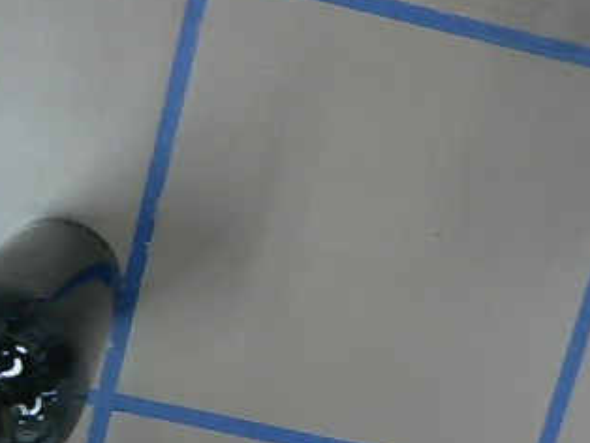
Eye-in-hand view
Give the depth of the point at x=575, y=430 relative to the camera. 49.9cm
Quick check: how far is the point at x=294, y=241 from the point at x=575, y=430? 19.3cm
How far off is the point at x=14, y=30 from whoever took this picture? 42.9cm
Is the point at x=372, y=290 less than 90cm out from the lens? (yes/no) Yes
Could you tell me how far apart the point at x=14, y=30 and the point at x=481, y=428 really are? 33.0cm
